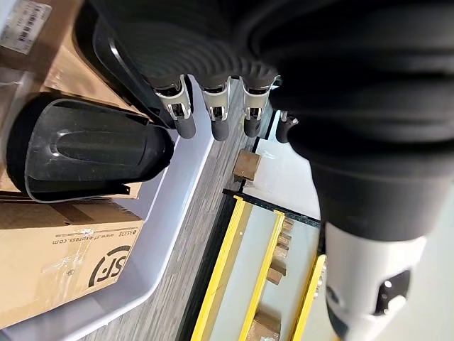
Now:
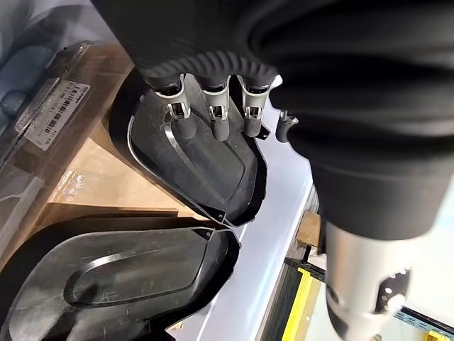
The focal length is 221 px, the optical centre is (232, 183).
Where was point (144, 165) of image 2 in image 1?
[104, 65]
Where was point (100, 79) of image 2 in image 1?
[60, 1]
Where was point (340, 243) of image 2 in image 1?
on the gripper
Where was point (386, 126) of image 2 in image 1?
on the gripper
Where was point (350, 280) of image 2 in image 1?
on the gripper
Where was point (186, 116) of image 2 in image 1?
on the gripper
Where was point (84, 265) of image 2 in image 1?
[68, 135]
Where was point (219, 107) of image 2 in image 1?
on the gripper
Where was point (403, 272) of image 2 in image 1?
on the gripper
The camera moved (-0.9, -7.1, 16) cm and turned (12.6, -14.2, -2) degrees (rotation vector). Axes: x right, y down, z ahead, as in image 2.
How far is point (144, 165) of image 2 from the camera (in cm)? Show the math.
Match in image 1: (104, 65)
Lens distortion: small
With the camera's turn undone = (104, 65) rotated by (-12.6, 14.2, 2) degrees = (179, 127)
Parallax in y = 127 - 165 = -38 px
Pixels from centre = 127 - 183 = -56 px
Depth = (focal length × move down - pixels from centre × move ahead) / parallax = (221 × (-7.1) - (-56) × 16) / (-38) = (-1569.1 - (-896)) / (-38) = -673.1 / (-38) = 17.7 cm
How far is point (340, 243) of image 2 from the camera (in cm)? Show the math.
Match in image 1: it moves with the camera, so can't triangulate
Estimated depth ≈ 6.3 cm
